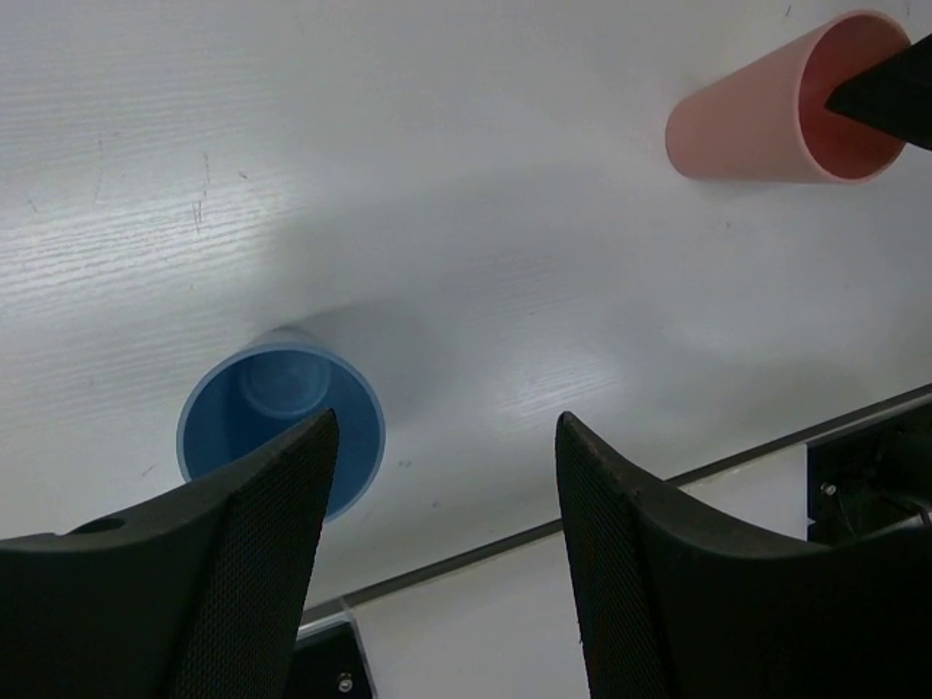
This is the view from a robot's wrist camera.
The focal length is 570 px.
Prompt: How far is the blue cup seen at <283, 379> from my fingertips? Give it in cm.
Response: 24.2

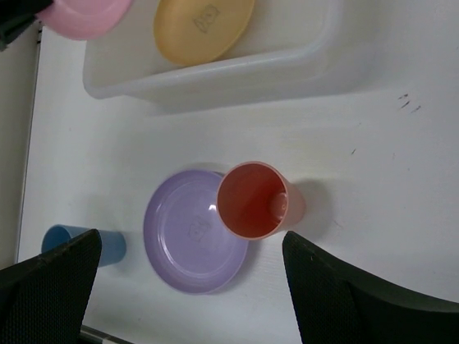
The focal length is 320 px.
Prompt: How far is the purple plate seen at <193, 252> from my fingertips? Give it in cm.
Response: 39.1

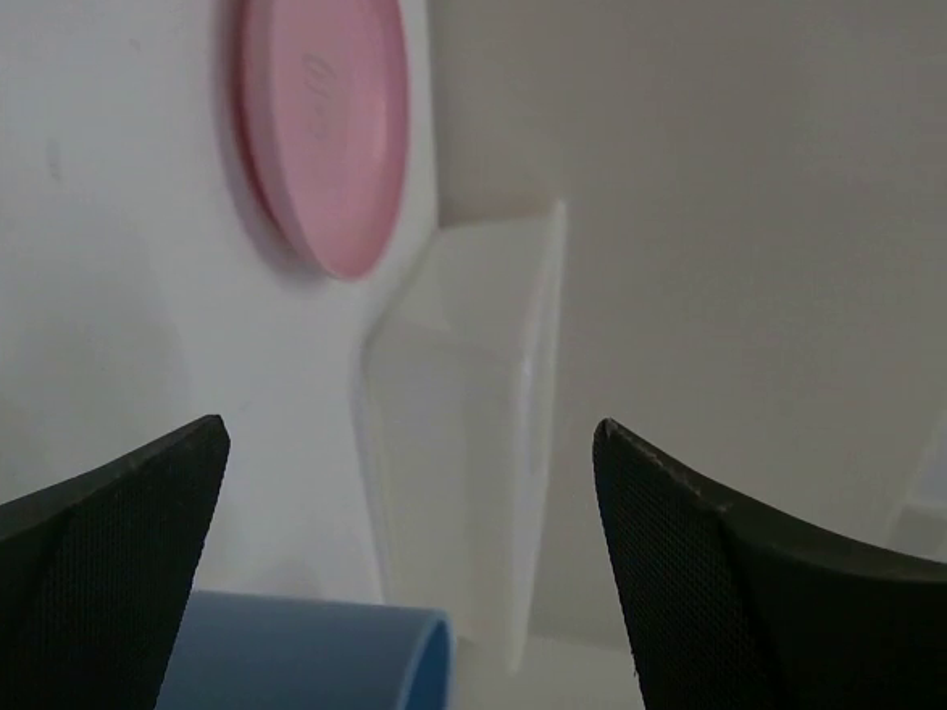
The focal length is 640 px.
Prompt: How far is the blue cup seen at <271, 667> from my fingertips? Give it in cm.
Response: 7.7

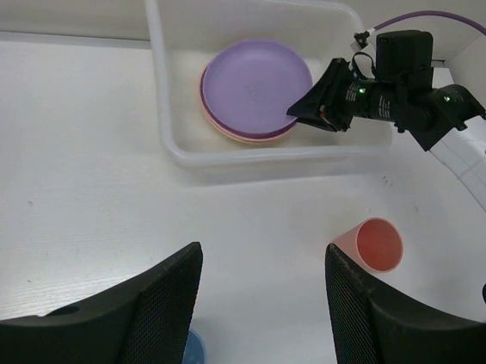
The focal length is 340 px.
Prompt: How far is the blue cup seen at <193, 361> from my fingertips? Give it in cm.
Response: 34.1

